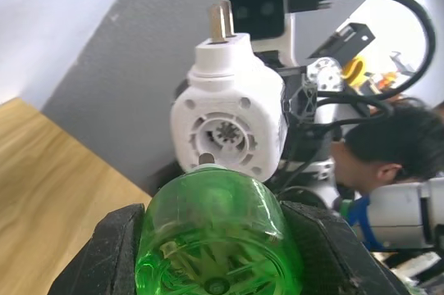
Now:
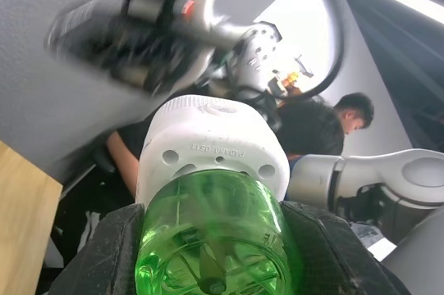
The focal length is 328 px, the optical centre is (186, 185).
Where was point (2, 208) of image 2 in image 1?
hidden
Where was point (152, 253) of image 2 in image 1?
moved
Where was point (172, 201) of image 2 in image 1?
moved
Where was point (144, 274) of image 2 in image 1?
moved
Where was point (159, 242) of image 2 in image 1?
moved
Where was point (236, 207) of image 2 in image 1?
on the gripper
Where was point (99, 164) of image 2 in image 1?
hidden
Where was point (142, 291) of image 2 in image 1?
on the gripper
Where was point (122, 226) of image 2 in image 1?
on the gripper
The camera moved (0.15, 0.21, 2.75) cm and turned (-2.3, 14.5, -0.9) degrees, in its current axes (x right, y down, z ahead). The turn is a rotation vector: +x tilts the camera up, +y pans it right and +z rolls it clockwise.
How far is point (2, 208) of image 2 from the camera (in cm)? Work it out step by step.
Same point in image 1: hidden, so can't triangulate
Estimated depth ≈ 41.4 cm
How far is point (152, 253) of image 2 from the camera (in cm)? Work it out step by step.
Same point in image 1: it moved, so can't triangulate
Estimated depth ≈ 8.2 cm
